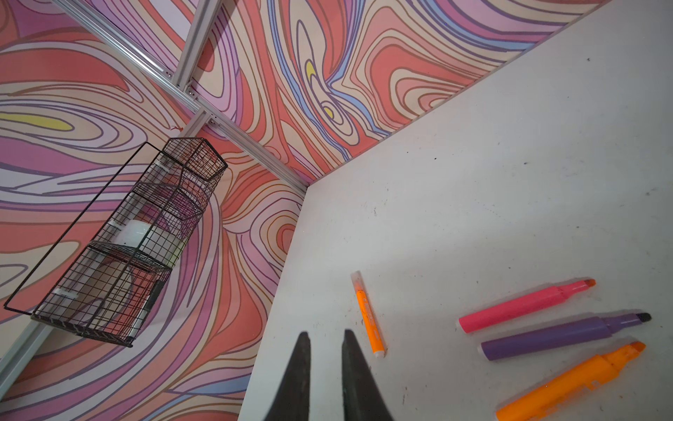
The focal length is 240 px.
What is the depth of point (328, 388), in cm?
36.0
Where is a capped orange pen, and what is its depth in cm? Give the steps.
Position in the image: (369, 316)
Edges: (353, 273), (381, 356)
Span in the image = √((381 - 353)² + (356 - 273)²) = 88 px
Physical span ≈ 12.9 cm
Depth = focal length · physical span / span in the image = 240 · 12.9 / 88 = 35.2 cm
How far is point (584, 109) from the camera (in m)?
0.288
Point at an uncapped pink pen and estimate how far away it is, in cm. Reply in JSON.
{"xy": [524, 304], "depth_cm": 22.9}
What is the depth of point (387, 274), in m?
0.383
